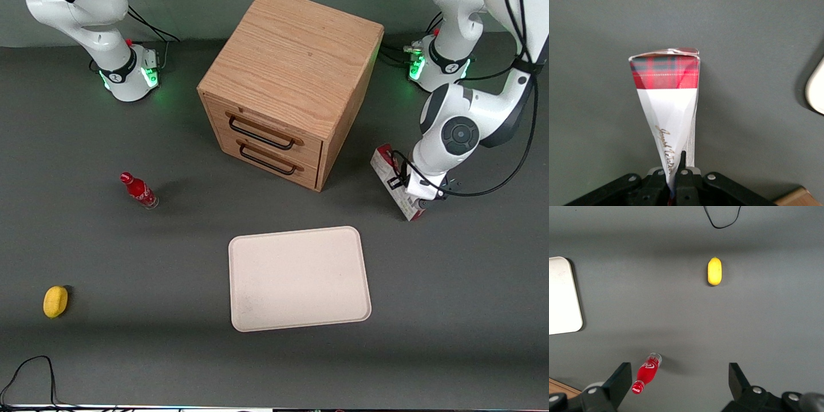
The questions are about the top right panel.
* **true distance the spot at x=597, y=30 to the box at x=667, y=107 (cm):** 17.0
* **the box at x=667, y=107 depth from viewpoint (cm):** 11.5
* **the spot at x=806, y=10 distance from lens (cm):** 19.1
* **depth to the spot at x=724, y=165 (cm):** 26.1
* **camera depth of the spot at x=702, y=45 (cm):** 20.9
